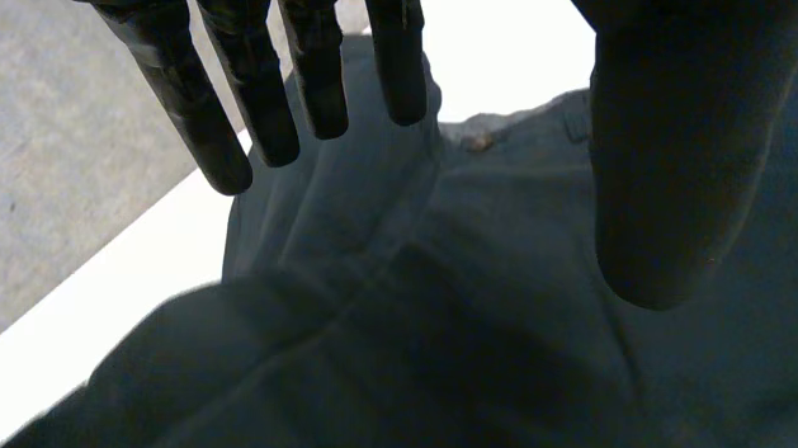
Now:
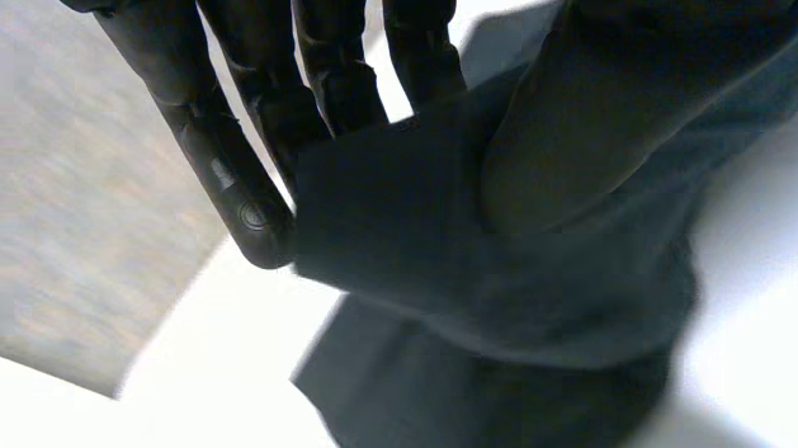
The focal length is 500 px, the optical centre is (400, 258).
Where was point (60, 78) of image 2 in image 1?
out of view
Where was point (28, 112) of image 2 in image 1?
out of view
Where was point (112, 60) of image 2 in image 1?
out of view
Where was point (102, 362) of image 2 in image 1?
out of view
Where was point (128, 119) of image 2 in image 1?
out of view
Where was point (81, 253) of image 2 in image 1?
out of view
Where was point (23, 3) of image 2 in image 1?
out of view
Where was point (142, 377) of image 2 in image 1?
out of view
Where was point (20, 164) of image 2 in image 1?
out of view
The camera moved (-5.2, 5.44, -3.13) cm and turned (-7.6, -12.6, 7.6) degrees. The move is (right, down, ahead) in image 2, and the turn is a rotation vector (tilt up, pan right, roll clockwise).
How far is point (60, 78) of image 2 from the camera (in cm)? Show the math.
In image 1: out of view, so can't triangulate
Depth ≈ 58.8 cm
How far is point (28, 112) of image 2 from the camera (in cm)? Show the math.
In image 1: out of view, so can't triangulate
Depth ≈ 58.3 cm
